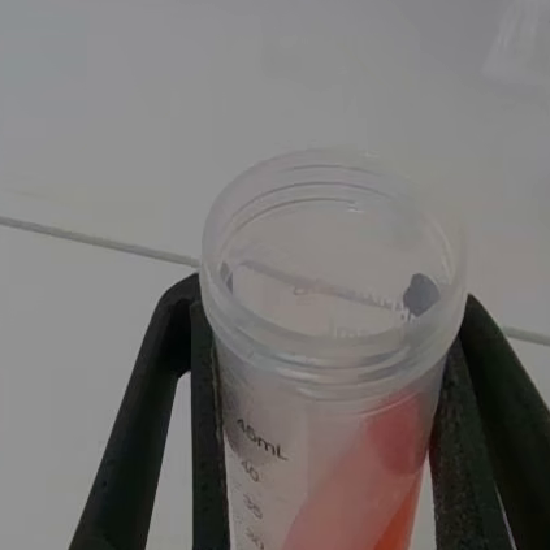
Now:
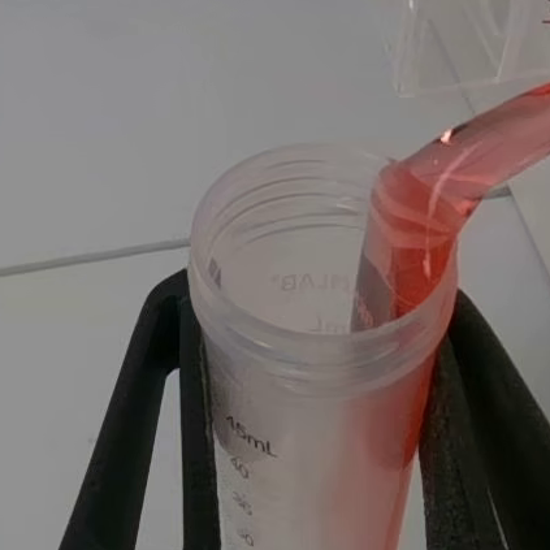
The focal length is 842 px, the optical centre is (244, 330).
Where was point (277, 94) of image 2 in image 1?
[416, 180]
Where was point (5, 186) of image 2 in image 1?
[136, 164]
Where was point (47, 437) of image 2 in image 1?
[98, 417]
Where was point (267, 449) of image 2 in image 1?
moved
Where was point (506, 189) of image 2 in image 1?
out of view
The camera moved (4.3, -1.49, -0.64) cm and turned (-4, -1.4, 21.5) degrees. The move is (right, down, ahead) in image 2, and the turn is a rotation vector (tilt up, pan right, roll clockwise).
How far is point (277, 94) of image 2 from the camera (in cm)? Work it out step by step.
Match in image 1: (416, 180)
Lens distortion: small
Corrected for the turn = (416, 180) rotated by (4, 1.4, -21.5) degrees = (361, 61)
Disparity in x = 361 - 277 = 84 px
Pixels from centre = 361 - 244 = 117 px
Depth = (focal length · move right - pixels from centre · move ahead) / disparity = (842 · 4.3 - 117 · (-0.64)) / 84 = (3620.6 - (-74.88)) / 84 = 3695.48 / 84 = 44.0 cm
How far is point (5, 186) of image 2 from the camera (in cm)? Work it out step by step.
Match in image 1: (136, 164)
Lens distortion: small
Corrected for the turn = (136, 164) rotated by (4, 1.4, -21.5) degrees = (90, 152)
Disparity in x = 90 - 5 = 85 px
Pixels from centre = 90 - 244 = -154 px
Depth = (focal length · move right - pixels from centre · move ahead) / disparity = (842 · 4.3 - (-154) · (-0.64)) / 85 = (3620.6 - 98.56) / 85 = 3522.04 / 85 = 41.4 cm
